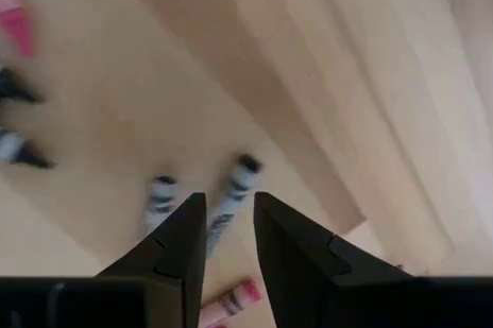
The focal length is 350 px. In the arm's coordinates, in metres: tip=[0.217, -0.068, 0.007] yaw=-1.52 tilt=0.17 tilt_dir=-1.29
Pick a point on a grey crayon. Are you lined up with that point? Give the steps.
Grey crayon: pixel (226, 205)
Where the gripper would land: (221, 181)
Error right in the image ≈ 0.003 m
Error up in the image ≈ -0.009 m
Image right, in the arm's axes = (cos(yaw), sin(yaw)) = (cos(-1.52), sin(-1.52)) = (0.051, -0.999)
Image up, in the arm's axes = (-sin(yaw), cos(yaw)) = (0.999, 0.051)
Move = error right × image right + error up × image up = 0.003 × (0.051, -0.999) + (-0.009) × (0.999, 0.051) = (-0.009, -0.003) m
New position = tip + move = (0.217, -0.068) + (-0.009, -0.003) = (0.208, -0.071) m
Length of the move = √((-0.009)² + (-0.003)²) = 0.009 m
Lined up (within 0.02 m)? 0.009 < 0.02, so yes
